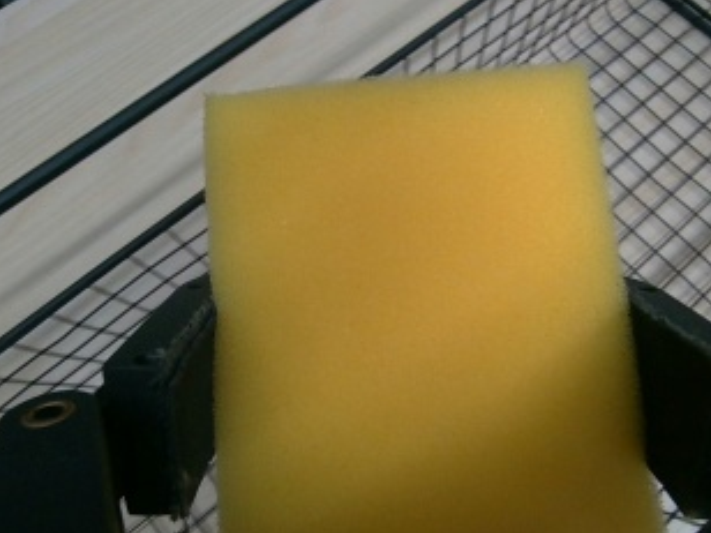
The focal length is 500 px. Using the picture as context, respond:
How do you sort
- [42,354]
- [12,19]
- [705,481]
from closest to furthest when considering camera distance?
[705,481]
[42,354]
[12,19]

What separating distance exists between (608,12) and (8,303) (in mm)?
310

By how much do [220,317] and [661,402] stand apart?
0.235 feet

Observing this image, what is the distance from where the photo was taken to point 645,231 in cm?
21.0

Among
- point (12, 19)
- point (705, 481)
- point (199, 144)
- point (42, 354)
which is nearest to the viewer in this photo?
point (705, 481)

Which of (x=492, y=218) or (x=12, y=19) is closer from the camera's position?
(x=492, y=218)

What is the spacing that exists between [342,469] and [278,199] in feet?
0.148

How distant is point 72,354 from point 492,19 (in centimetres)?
24.6

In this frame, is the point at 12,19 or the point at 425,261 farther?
the point at 12,19

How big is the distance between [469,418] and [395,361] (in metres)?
0.015

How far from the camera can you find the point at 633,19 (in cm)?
24.1

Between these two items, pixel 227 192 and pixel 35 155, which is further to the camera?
pixel 35 155

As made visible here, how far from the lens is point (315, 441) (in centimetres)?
7.9

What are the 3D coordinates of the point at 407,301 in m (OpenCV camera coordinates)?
(0.009, 0.006, 0.082)

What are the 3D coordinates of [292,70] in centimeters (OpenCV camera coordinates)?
(-3.1, -9.5, 24.4)

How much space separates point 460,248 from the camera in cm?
8.3

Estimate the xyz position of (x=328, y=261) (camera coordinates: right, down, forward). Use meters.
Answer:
(-0.004, -0.001, 0.083)

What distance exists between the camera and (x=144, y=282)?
0.217 metres

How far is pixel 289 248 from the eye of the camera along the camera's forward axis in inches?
3.32

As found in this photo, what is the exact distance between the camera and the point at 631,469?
0.257ft

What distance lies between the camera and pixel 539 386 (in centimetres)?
8.0

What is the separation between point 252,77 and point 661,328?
8.60 inches

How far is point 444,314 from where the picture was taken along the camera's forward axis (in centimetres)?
8.1
